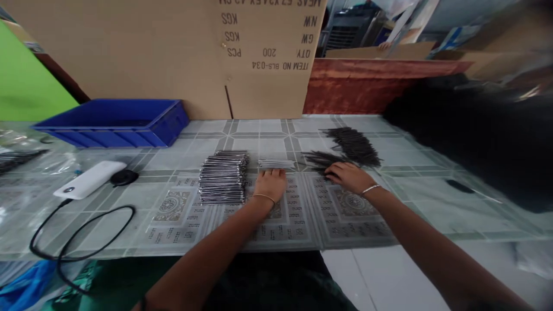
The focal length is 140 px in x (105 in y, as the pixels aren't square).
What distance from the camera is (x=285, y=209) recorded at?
0.358 metres

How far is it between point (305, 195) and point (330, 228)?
4.30 inches

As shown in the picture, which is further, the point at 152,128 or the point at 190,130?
the point at 190,130

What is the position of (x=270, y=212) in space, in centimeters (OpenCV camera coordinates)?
(0.1, 18.7, 35.1)

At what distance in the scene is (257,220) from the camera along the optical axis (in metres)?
0.293

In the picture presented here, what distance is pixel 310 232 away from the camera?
1.044ft

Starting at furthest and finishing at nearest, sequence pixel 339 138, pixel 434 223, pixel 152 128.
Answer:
1. pixel 339 138
2. pixel 152 128
3. pixel 434 223

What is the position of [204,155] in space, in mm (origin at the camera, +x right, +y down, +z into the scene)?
(-242, -10, 501)

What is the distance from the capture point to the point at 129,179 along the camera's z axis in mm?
412

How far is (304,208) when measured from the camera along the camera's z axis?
0.361 m

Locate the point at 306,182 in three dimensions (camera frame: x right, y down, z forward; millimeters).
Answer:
(112, 104, 421)

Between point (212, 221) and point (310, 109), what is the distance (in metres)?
0.739

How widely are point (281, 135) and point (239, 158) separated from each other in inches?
9.85

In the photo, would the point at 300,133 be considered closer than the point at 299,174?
No

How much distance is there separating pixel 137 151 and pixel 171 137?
0.134m

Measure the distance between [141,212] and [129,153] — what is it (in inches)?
12.81

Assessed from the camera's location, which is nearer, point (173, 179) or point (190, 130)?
point (173, 179)

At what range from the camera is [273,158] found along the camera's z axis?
1.609ft

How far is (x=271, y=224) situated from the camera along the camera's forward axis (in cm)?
32.9

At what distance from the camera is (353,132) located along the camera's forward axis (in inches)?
23.06

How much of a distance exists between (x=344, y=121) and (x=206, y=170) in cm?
72.4

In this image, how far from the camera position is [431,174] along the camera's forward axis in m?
0.467

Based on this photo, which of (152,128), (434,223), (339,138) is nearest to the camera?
(434,223)
